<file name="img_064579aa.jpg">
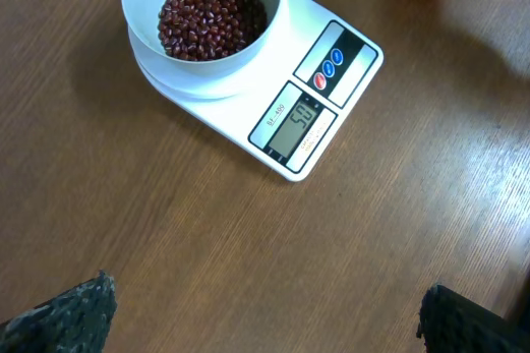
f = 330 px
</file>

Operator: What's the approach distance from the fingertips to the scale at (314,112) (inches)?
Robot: About 8.9 inches
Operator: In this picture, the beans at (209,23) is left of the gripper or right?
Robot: Left
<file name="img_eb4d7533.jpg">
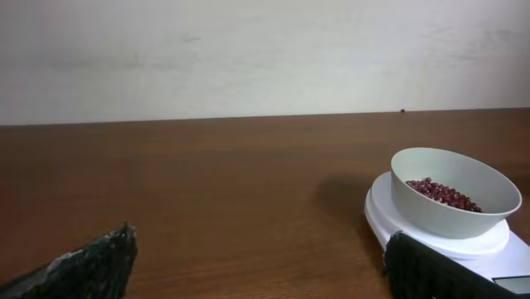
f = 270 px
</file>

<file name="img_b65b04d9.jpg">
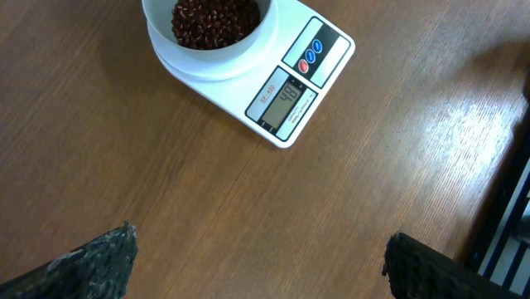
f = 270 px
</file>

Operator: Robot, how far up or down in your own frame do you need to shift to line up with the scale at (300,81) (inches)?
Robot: Up: 0.3 inches
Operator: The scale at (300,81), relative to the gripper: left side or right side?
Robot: Right
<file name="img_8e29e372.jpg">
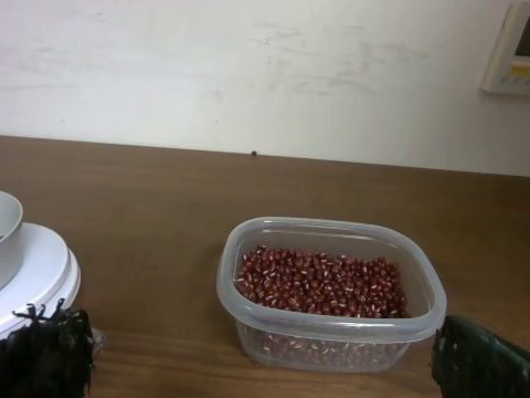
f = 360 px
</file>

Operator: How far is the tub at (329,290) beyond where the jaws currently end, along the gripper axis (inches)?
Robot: About 6.3 inches
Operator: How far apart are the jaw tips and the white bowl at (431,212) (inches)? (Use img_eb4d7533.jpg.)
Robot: About 9.4 inches
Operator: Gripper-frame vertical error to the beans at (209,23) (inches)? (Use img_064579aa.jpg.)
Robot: Up: 2.8 inches
